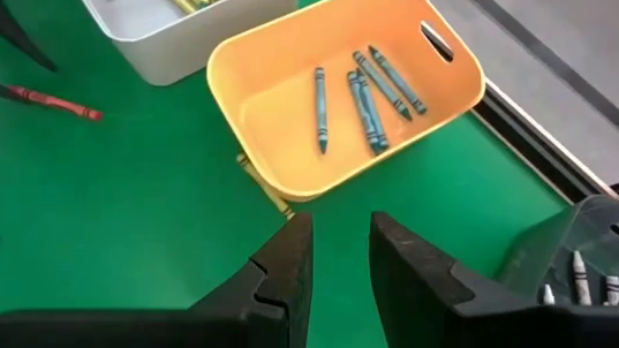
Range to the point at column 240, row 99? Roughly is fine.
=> Approximately 35 centimetres.
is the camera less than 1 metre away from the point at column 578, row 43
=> No.
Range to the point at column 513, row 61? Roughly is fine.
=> Approximately 148 centimetres.
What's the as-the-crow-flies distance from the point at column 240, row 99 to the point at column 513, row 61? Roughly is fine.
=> Approximately 149 centimetres.
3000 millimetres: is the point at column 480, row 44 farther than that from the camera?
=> No.
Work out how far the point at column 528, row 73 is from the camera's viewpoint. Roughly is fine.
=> Approximately 147 centimetres.
